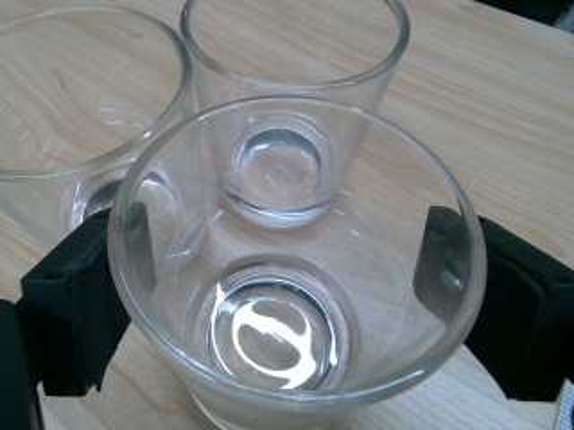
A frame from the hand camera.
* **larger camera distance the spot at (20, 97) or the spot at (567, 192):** The spot at (567, 192)
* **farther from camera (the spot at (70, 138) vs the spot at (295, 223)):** The spot at (70, 138)
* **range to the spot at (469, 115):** 23.0 cm
